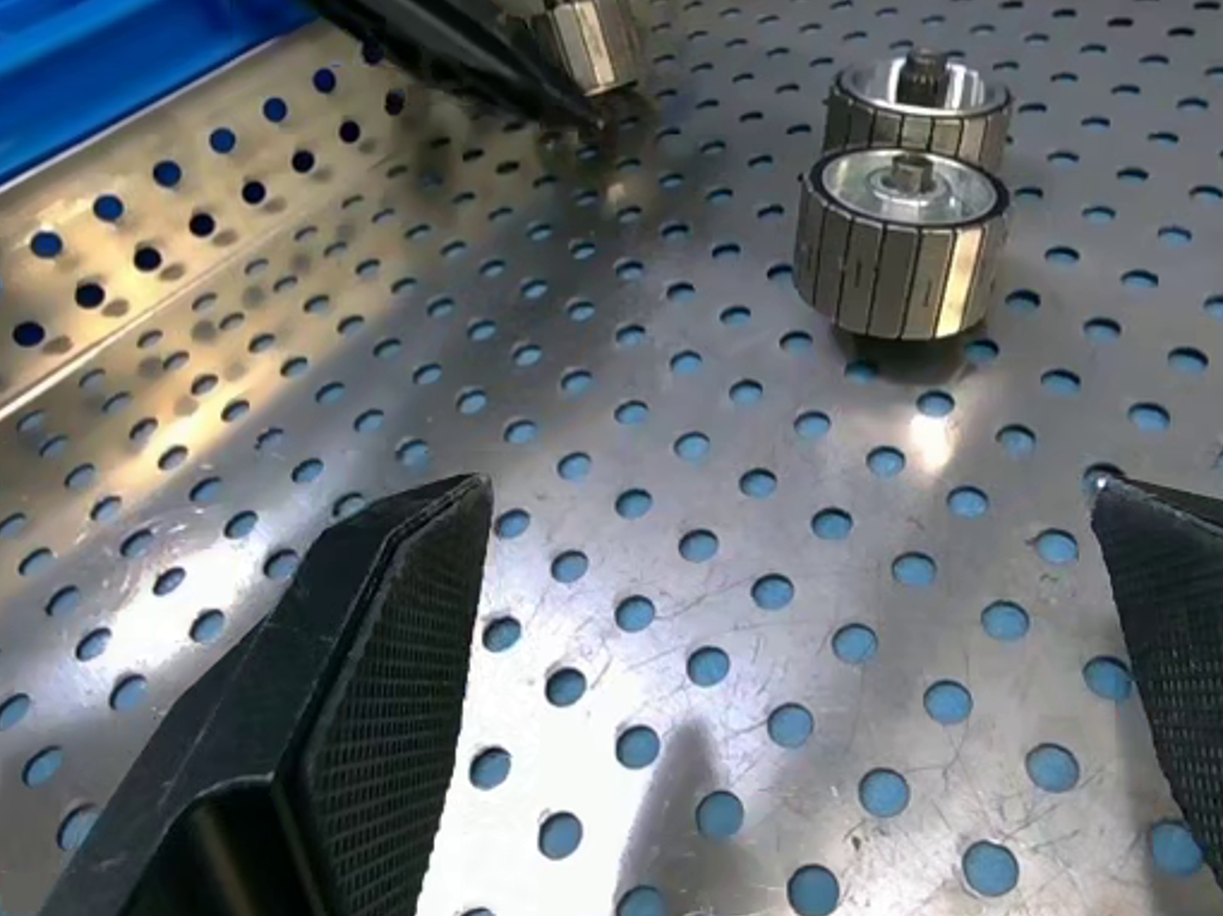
Camera directions only: what left/right, up/down and forward/back move takes the metal roller located at (x=902, y=231) to the blue tray located at (x=109, y=34)?
A. right 16.2 centimeters / up 5.6 centimeters / forward 5.8 centimeters
B. left 16.2 centimeters / down 5.6 centimeters / forward 5.8 centimeters
C. left 16.2 centimeters / up 5.6 centimeters / forward 5.8 centimeters
D. right 16.2 centimeters / down 5.6 centimeters / forward 5.8 centimeters
C
Does the metal roller exceed the width that fits between gripper fingers opened to 2 centimeters?
A. No
B. Yes
B
